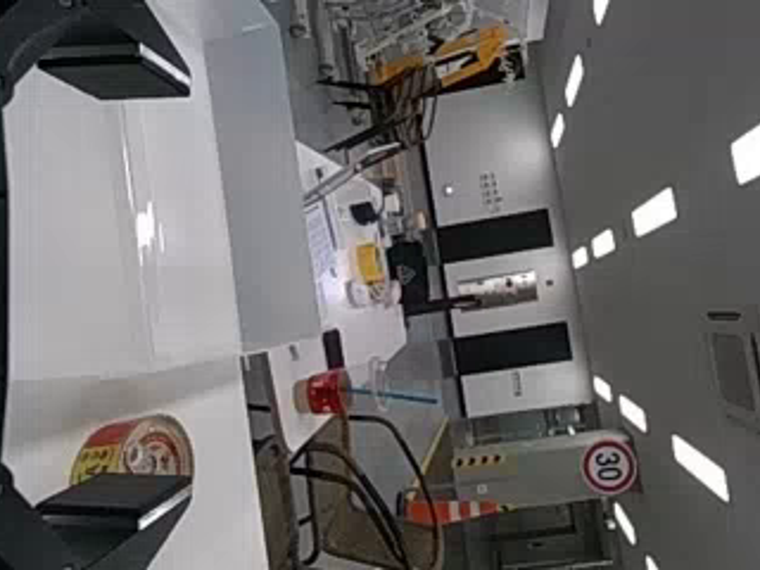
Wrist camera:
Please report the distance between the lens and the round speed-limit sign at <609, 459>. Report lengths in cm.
428.7 centimetres.
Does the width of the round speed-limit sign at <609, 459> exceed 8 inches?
Yes.
